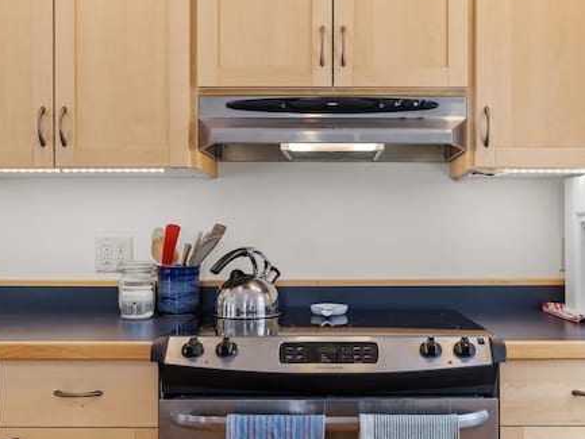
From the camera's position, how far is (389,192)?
2136 millimetres

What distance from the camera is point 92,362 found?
1548mm

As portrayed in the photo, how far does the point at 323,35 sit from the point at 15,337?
114 cm

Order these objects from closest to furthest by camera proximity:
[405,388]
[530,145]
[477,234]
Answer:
[405,388] < [530,145] < [477,234]

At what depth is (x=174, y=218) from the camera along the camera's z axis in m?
2.17

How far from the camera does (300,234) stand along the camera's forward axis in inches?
84.5

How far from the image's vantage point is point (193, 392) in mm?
1517

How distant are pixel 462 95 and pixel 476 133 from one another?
0.38 feet

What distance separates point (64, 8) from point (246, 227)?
2.76ft

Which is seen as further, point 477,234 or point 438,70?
point 477,234

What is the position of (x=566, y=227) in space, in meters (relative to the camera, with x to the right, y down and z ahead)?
(0.85, 0.02, 1.94)

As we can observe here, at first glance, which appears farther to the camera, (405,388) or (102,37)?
(102,37)

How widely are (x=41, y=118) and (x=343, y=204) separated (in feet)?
3.13

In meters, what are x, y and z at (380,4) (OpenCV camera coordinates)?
(0.25, -0.60, 1.80)

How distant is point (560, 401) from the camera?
1.46 metres

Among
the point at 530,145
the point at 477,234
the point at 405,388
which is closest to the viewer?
the point at 405,388

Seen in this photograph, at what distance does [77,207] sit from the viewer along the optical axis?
7.22ft

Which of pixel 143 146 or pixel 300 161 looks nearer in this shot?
pixel 143 146

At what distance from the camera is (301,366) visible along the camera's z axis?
1.48 metres

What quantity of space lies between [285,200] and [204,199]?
0.89 feet

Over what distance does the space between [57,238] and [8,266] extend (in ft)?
0.62

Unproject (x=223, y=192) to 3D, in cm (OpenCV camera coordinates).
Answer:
(-23, -9, 217)

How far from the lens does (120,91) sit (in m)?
1.83
